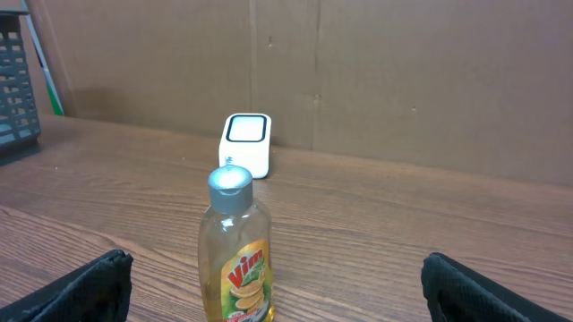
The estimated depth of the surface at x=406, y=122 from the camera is 56.8 cm.
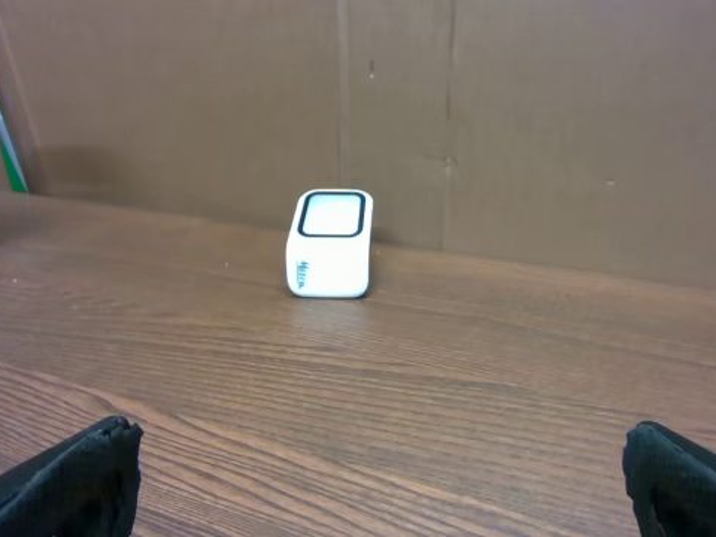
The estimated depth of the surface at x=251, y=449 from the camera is 34.3 cm.
